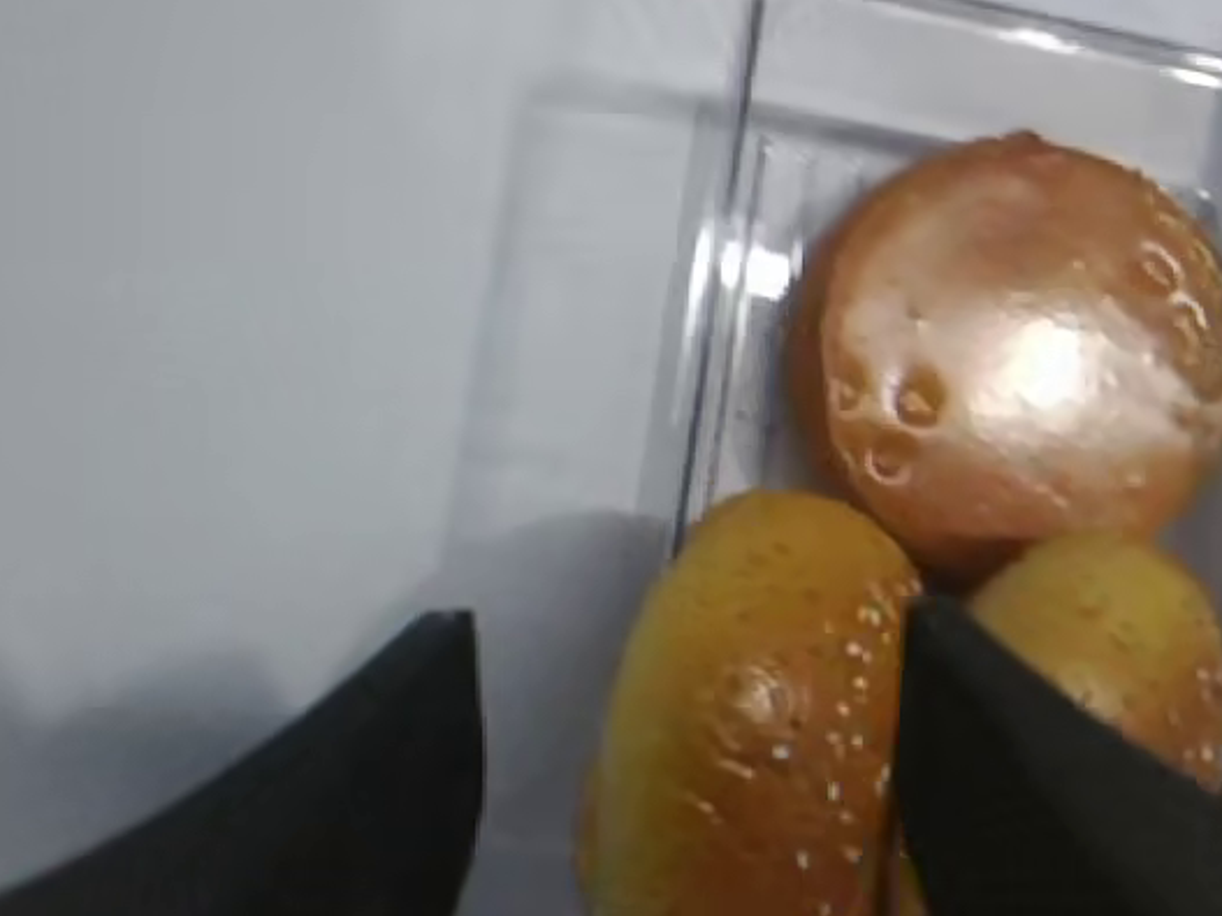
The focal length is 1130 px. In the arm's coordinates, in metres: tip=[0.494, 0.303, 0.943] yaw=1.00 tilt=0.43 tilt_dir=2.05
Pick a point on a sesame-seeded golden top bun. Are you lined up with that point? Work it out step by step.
Sesame-seeded golden top bun: at (750, 789)
Where the gripper would land: (618, 663)
Gap right in the image ~ 0.017 m
Gap up in the image ~ -0.017 m
Image right, in the arm's axes = (cos(yaw), sin(yaw)) = (cos(1.00), sin(1.00)) = (0.540, 0.841)
Image up, in the arm's axes = (-sin(yaw), cos(yaw)) = (-0.841, 0.540)
Move = gap right * image right + gap up * image up = 0.017 * (0.540, 0.841) + (-0.017) * (-0.841, 0.540) = (0.023, 0.005) m
Goal = tip + move = (0.494, 0.303) + (0.023, 0.005) = (0.517, 0.308) m
Length of the move = sqrt(0.023**2 + 0.005**2) = 0.024 m
Lined up (within 0.02 m)? 0.024 >= 0.02, so no
